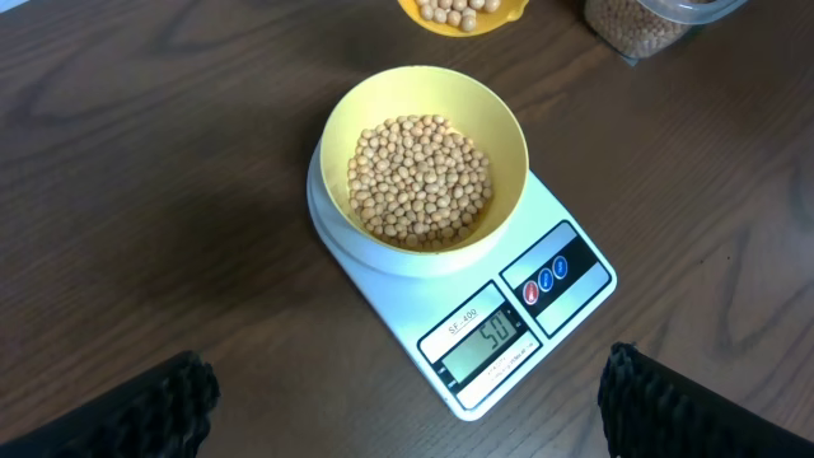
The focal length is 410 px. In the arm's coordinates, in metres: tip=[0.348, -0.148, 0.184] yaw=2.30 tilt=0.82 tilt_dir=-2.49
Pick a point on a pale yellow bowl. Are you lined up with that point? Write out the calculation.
Pale yellow bowl: at (405, 90)
Where the gripper would land if lowered straight down: (382, 382)
Error right in the image ≈ 0.006 m
Error up in the image ≈ 0.175 m
Image right, in the arm's axes = (cos(yaw), sin(yaw)) = (cos(2.30), sin(2.30)) = (-0.666, 0.746)
Image up, in the arm's axes = (-sin(yaw), cos(yaw)) = (-0.746, -0.666)
Move = error right · image right + error up · image up = 0.006 · (-0.666, 0.746) + 0.175 · (-0.746, -0.666) = (-0.135, -0.112) m
Target = tip + move = (0.348, -0.148) + (-0.135, -0.112) = (0.213, -0.260) m
Length of the move = √((-0.135)² + (-0.112)²) = 0.175 m
Lined up (within 0.02 m)? 0.175 ≥ 0.02, so no
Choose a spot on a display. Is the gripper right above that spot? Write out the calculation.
Display: at (496, 331)
Where the gripper would land if lowered straight down: (382, 382)
Error right in the image ≈ 0.073 m
Error up in the image ≈ 0.032 m
Image right, in the arm's axes = (cos(yaw), sin(yaw)) = (cos(2.30), sin(2.30)) = (-0.666, 0.746)
Image up, in the arm's axes = (-sin(yaw), cos(yaw)) = (-0.746, -0.666)
Move = error right · image right + error up · image up = 0.073 · (-0.666, 0.746) + 0.032 · (-0.746, -0.666) = (-0.072, 0.033) m
Target = tip + move = (0.348, -0.148) + (-0.072, 0.033) = (0.276, -0.115) m
Length of the move = √((-0.072)² + 0.033²) = 0.079 m
Lined up (within 0.02 m)? 0.079 ≥ 0.02, so no
